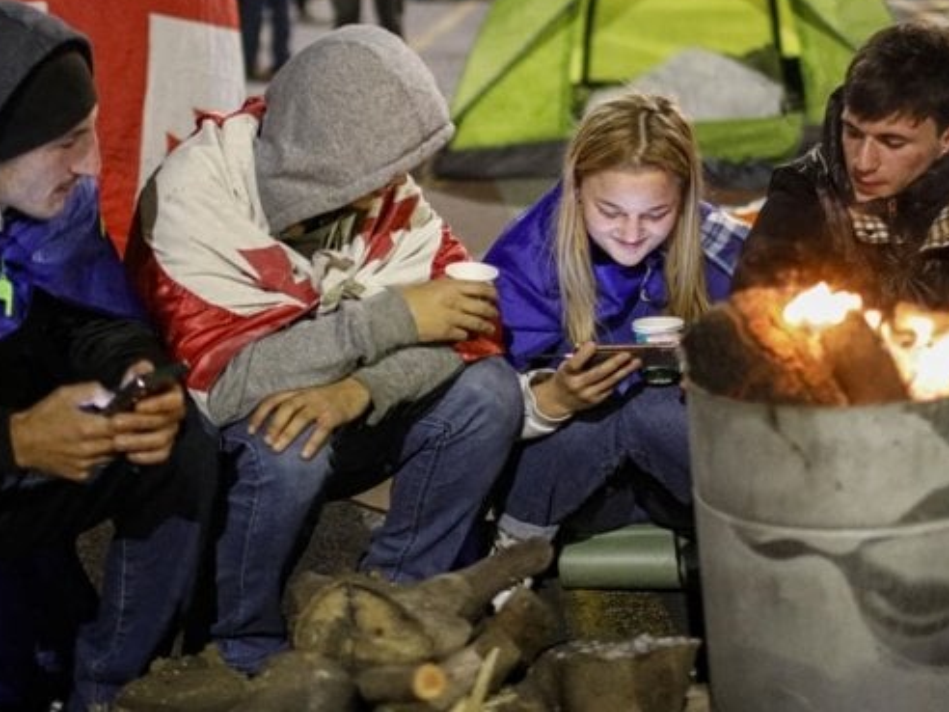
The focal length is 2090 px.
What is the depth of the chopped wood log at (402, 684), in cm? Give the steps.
Opposite edges: (355, 684), (451, 684)
True size ≈ 16.5 cm
Apparent size = 451 - 355 = 96 px
Distance = focal length × true size / apparent size = 2090 × 16.5 / 96 = 359.2 cm
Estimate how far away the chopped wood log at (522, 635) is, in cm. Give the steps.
Opposite edges: (474, 651), (545, 591)
True size ≈ 17.3 cm
Apparent size = √((545 - 474)² + (651 - 591)²) = 93 px
Distance = focal length × true size / apparent size = 2090 × 17.3 / 93 = 388.8 cm
